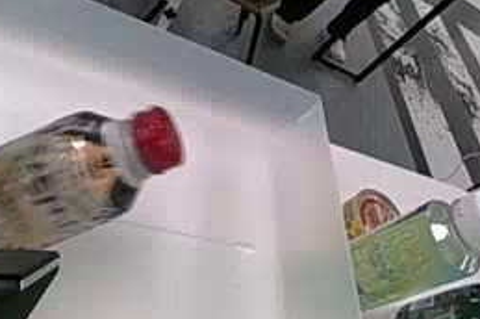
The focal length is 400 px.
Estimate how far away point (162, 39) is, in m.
0.341
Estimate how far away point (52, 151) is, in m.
0.206
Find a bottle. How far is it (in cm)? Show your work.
Pixel: (52, 184)
Edge pixels: (37, 130), (80, 233)
Size in the image = √((80 − 37)² + (233 − 130)²) = 112 px
Actual size ≈ 6.0 cm
Depth = focal length × actual size ÷ size in the image = 400 × 6.0 ÷ 112 = 21.4 cm
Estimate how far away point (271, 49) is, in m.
2.017
